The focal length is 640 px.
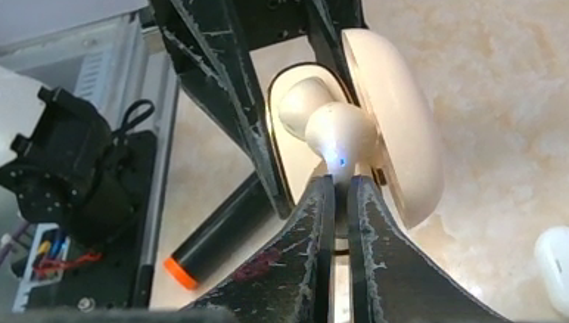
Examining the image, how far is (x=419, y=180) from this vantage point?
15.0 cm

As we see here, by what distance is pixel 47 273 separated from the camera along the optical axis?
611 millimetres

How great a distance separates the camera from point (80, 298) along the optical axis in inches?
22.78

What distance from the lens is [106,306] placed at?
0.563m

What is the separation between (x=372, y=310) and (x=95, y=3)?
79.9 centimetres

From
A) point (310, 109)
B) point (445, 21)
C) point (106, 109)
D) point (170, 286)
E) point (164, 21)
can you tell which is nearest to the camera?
point (310, 109)

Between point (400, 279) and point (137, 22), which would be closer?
point (400, 279)

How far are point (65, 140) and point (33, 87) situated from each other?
0.154ft

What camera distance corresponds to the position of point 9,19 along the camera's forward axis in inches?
32.64

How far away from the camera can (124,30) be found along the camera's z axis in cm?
79.7

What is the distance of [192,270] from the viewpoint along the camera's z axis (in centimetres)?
53.7

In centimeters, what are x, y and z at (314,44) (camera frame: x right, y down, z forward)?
(1.1, -4.0, 22.0)

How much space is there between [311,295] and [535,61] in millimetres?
536

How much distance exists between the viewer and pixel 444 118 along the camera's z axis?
56.0 cm

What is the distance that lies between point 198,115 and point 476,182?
29.9 centimetres

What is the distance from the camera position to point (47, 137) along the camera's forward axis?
51.1cm

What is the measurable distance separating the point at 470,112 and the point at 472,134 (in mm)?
25

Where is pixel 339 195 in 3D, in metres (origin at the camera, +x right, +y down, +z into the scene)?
(0.012, 0.007, 0.137)

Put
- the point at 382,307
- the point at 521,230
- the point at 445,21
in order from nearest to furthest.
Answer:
the point at 382,307
the point at 521,230
the point at 445,21

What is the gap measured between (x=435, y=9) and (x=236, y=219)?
0.298 meters

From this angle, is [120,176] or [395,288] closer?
[395,288]

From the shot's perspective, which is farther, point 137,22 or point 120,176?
point 137,22

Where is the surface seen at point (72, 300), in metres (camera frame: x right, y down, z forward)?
(-0.178, 0.117, 0.581)
